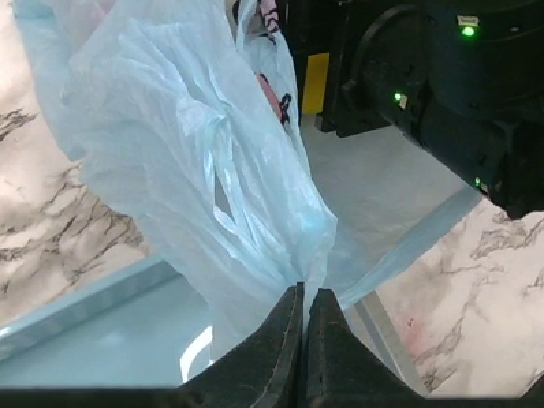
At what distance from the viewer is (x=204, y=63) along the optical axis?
0.20 m

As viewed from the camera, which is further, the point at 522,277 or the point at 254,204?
the point at 522,277

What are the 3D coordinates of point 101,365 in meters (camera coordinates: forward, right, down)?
(0.337, -0.104, 0.100)

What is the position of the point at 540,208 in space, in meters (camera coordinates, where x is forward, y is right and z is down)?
(0.229, 0.121, 0.002)

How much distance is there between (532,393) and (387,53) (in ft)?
1.02

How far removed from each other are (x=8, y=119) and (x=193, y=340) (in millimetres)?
188

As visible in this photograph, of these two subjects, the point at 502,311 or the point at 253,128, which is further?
the point at 502,311

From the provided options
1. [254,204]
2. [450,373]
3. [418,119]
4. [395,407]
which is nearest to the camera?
[395,407]

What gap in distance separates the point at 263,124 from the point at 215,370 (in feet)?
0.38

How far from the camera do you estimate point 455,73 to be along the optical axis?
0.19 metres

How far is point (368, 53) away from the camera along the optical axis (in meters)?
0.27

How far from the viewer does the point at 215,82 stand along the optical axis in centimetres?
20.1

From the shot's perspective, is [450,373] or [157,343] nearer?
[157,343]

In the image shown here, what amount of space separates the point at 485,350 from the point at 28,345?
1.066 ft

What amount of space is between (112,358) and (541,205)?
0.866 feet

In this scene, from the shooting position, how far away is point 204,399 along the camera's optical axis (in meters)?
0.07

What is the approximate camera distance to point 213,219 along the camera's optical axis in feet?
0.60

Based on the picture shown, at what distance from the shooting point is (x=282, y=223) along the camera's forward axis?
0.571 feet

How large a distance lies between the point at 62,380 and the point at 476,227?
327mm

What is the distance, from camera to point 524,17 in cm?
16.3

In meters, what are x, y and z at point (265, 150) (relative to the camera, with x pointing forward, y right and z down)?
(0.186, -0.002, -0.018)

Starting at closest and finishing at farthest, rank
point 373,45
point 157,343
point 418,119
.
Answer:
point 418,119
point 373,45
point 157,343

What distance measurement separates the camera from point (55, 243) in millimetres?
357
